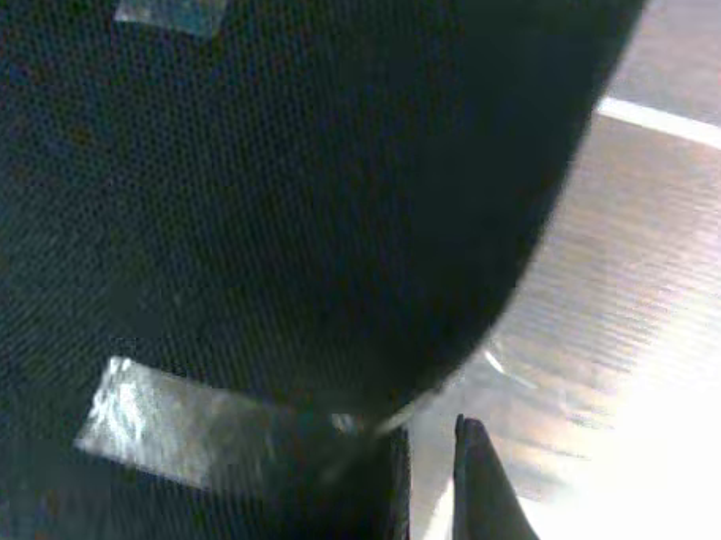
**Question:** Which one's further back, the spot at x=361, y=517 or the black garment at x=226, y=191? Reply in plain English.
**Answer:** My answer is the black garment at x=226, y=191.

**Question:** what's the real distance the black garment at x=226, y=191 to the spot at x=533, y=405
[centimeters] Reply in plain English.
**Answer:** 9.4 cm or so.

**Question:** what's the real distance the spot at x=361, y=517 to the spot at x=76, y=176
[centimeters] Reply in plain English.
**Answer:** 11.5 cm or so.

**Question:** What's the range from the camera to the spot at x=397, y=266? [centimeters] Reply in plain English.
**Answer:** Roughly 12.6 cm from the viewpoint.

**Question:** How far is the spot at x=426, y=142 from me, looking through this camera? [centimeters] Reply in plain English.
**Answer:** About 11.9 cm from the camera.

